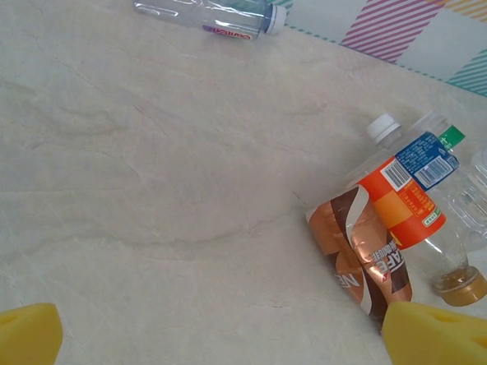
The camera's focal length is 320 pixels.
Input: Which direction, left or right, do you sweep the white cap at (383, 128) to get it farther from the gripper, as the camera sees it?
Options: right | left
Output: right
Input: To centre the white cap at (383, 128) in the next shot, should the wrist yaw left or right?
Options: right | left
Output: right
